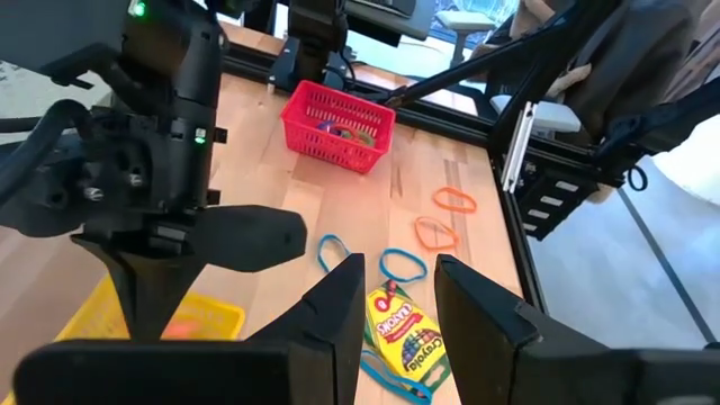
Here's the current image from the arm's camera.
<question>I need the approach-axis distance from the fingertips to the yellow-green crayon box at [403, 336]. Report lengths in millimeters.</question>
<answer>roughly 211 millimetres</answer>
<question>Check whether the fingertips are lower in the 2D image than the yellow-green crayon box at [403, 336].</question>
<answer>no</answer>
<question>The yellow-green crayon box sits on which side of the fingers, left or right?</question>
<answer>right</answer>
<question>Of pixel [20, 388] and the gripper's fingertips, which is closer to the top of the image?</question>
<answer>the gripper's fingertips</answer>
